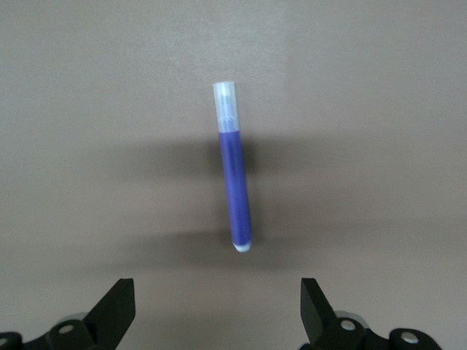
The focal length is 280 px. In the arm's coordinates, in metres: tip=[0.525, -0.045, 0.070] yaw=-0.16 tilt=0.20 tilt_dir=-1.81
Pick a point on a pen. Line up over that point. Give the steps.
Pen: pixel (235, 179)
Going straight down, the gripper lands at: (224, 227)
Offset right in the image ≈ 0.010 m
Offset up in the image ≈ 0.044 m
Image right, in the arm's axes = (cos(yaw), sin(yaw)) = (cos(-0.16), sin(-0.16)) = (0.987, -0.159)
Image up, in the arm's axes = (-sin(yaw), cos(yaw)) = (0.159, 0.987)
Move = offset right * image right + offset up * image up = 0.010 * (0.987, -0.159) + 0.044 * (0.159, 0.987) = (0.017, 0.042) m
New position = tip + move = (0.525, -0.045) + (0.017, 0.042) = (0.542, -0.003) m
Length of the move = sqrt(0.017^2 + 0.042^2) = 0.045 m
Lined up before moving (within 0.02 m)? 0.045 >= 0.02, so no
